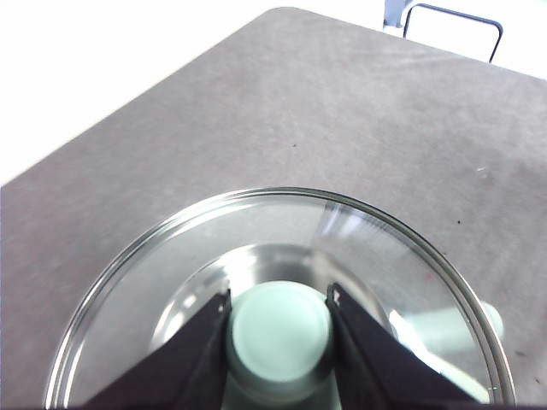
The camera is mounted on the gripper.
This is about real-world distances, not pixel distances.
Operator: What is the distance between pixel x=111, y=124 and pixel x=237, y=207, measured point to point?
Robot: 0.51 m
Operator: Pixel x=325, y=161 is how far from the camera?
Robot: 0.55 m
Operator: Is it more than 0.1 m from the camera to pixel x=369, y=277? Return a boolean.
Robot: true
Operator: What's the distance to pixel x=439, y=127 from the camera position?
Robot: 0.59 m
Operator: What's the depth to pixel x=84, y=319?
Robot: 0.14 m
Operator: What's farther from the viewpoint: pixel x=111, y=124 or pixel x=237, y=207?
Robot: pixel x=111, y=124
Operator: If you measured straight from pixel x=84, y=319 to pixel x=439, y=127 with a ruler, what would you get?
Robot: 0.56 m
